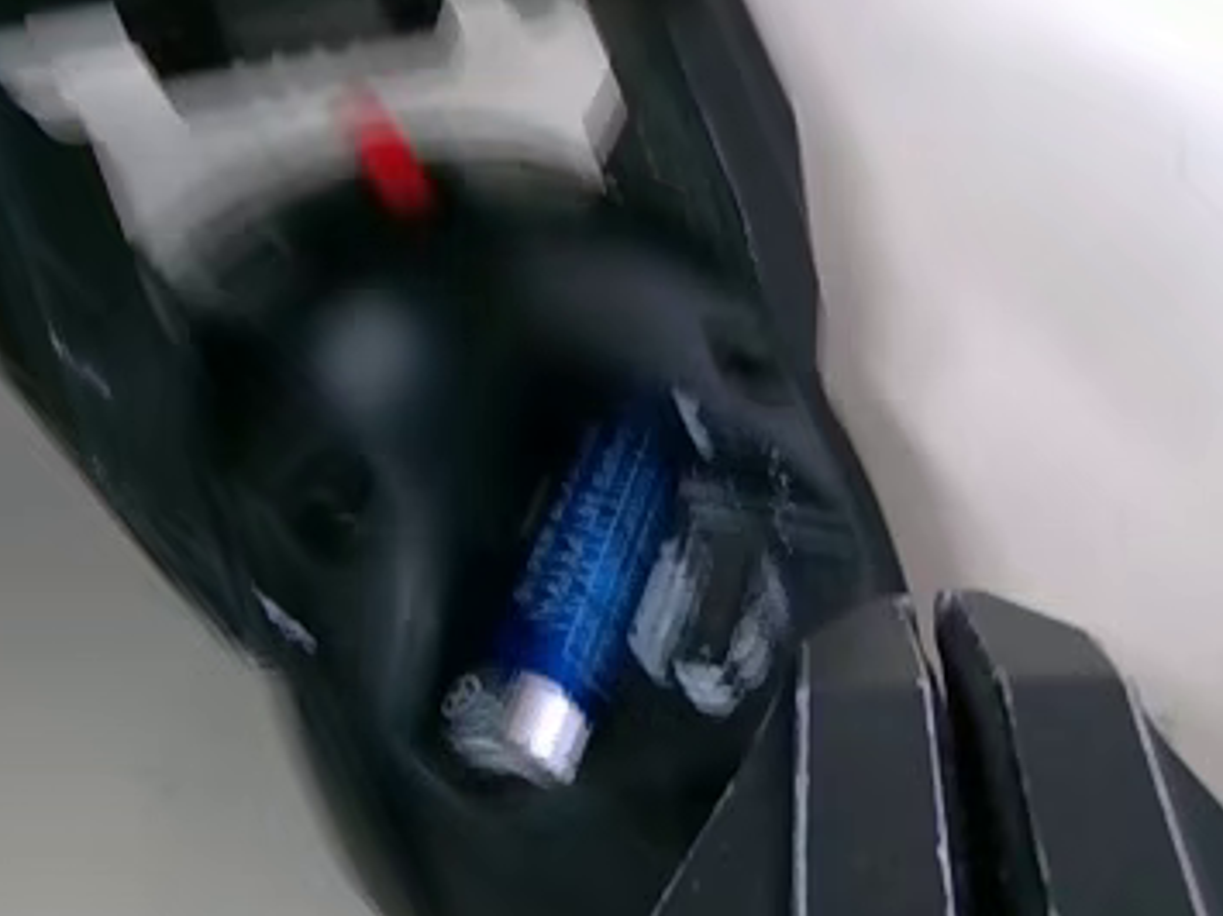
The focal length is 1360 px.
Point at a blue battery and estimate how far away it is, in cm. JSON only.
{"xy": [563, 635], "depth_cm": 12.5}
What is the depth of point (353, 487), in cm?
12.8
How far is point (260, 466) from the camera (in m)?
0.132
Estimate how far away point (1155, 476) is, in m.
0.156
